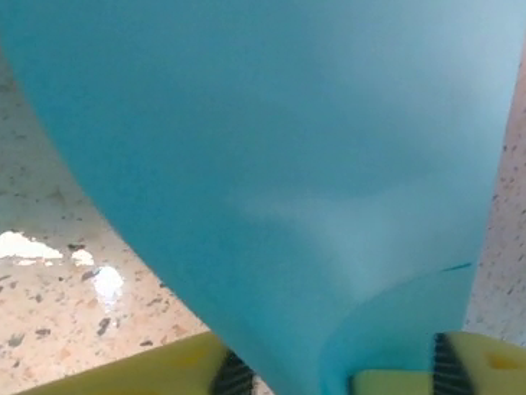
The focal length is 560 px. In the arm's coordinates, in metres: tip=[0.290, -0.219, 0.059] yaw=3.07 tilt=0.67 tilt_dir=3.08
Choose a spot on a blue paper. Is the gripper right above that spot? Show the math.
Blue paper: at (264, 42)
Where the gripper would land: (250, 263)
Error right in the picture ≈ 0.011 m
Error up in the picture ≈ 0.042 m
Picture right, in the arm's axes = (cos(yaw), sin(yaw)) = (cos(3.07), sin(3.07)) = (-0.997, 0.072)
Picture up, in the arm's axes = (-sin(yaw), cos(yaw)) = (-0.072, -0.997)
Move = error right × picture right + error up × picture up = 0.011 × (-0.997, 0.072) + 0.042 × (-0.072, -0.997) = (-0.014, -0.041) m
New position = tip + move = (0.290, -0.219) + (-0.014, -0.041) = (0.276, -0.260) m
Length of the move = √((-0.014)² + (-0.041)²) = 0.043 m
Lined up (within 0.02 m)? 0.043 ≥ 0.02, so no
